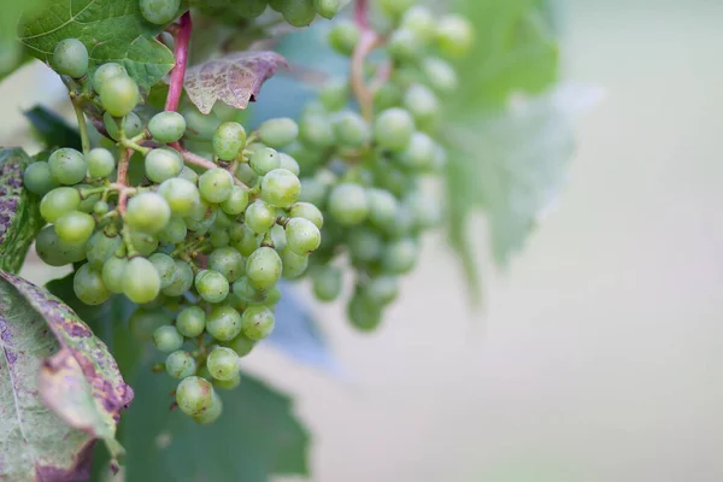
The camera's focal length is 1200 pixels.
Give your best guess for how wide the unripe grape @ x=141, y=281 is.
1.0 centimetres
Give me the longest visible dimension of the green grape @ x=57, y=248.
1.3 centimetres
